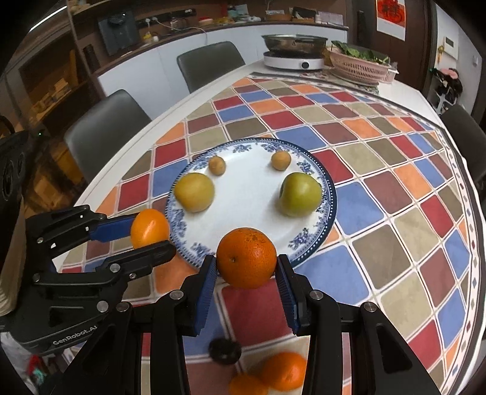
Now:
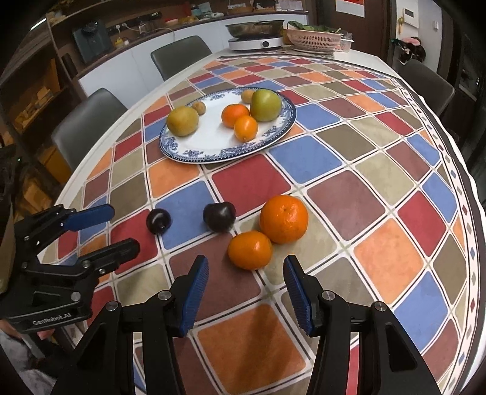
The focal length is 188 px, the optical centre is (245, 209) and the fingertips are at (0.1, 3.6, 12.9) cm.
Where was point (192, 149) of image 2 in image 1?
[202, 244]
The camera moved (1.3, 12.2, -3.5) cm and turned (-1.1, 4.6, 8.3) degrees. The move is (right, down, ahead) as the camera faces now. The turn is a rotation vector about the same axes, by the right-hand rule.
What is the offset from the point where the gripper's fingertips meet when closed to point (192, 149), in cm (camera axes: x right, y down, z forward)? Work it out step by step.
Match in image 1: (202, 244)
Lens distortion: small
Without the rotation = (202, 244) rotated by (1.1, -4.6, -8.3) degrees = (191, 248)
Disparity in y = 248 − 149 = 99 px
Pixels from centre = 248 − 209 = 39 px
Depth = (focal length × move down − pixels from centre × move ahead) ÷ disparity = (188 × 12.2 − 39 × (-3.5)) ÷ 99 = (2293.6 − (-136.5)) ÷ 99 = 2430.1 ÷ 99 = 24.5 cm
Right of the camera ≈ -7.4 cm
Down from the camera ≈ -8.3 cm
Offset = (right, down, depth) − fingertips = (-7.4, -8.3, 24.5) − (0.1, 3.6, 12.9) = (-7.5, -11.9, 11.6) cm
If I closed now, would that point be between the fingertips? no
